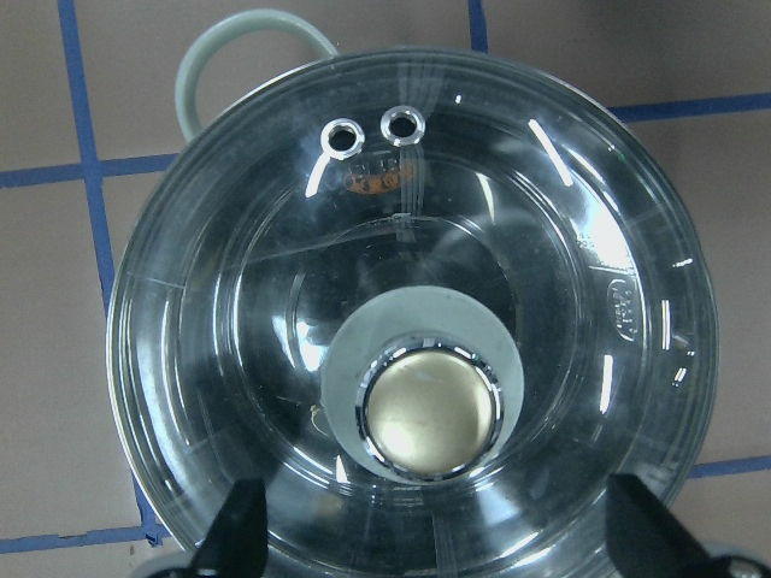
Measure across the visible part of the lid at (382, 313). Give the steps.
Physical size ≈ 23.7 cm
Edges: (111, 313), (714, 313)
Apparent size = 714 - 111 = 603 px
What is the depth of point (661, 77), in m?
0.342
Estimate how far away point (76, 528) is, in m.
0.373
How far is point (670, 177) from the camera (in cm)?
35.0
